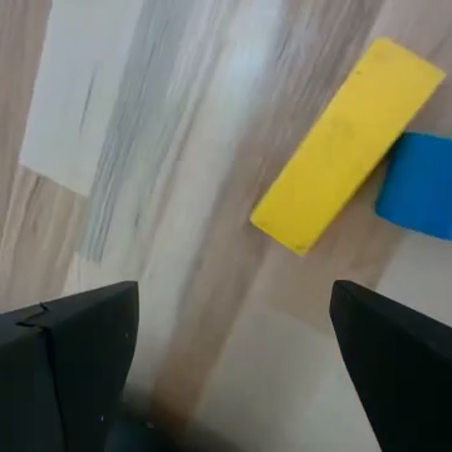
Suppose the picture is shown in a mirror. Does the yellow block at (391, 83) then appear on the left?
yes
Trimming the image from the top edge downward, which of the blue block at (450, 181) or the yellow block at (391, 83) stays visible longer?
the blue block
Treated as a south-up map, would the yellow block at (391, 83) lie to the south of the blue block at (450, 181)?
yes
Which direction of camera yaw, right or left, would bring the yellow block at (391, 83) closer to the middle of the image?
right
